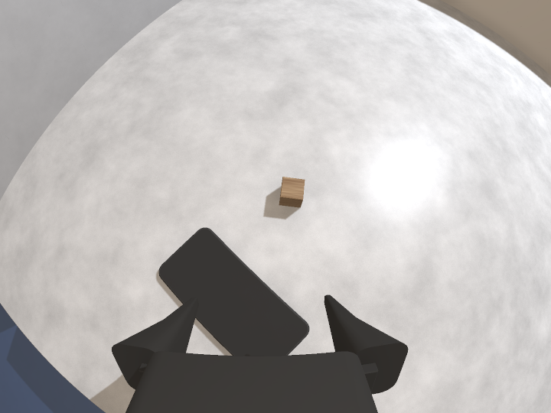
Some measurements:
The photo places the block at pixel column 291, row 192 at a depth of 27cm.
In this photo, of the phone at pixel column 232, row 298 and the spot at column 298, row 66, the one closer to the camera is the phone at pixel column 232, row 298.
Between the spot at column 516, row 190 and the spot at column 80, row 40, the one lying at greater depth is the spot at column 80, row 40.
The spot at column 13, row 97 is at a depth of 30cm.
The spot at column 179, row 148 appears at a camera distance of 31cm.
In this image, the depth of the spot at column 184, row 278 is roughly 25cm.
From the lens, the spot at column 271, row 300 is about 25cm away.
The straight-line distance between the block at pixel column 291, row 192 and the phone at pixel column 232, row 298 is 12cm.
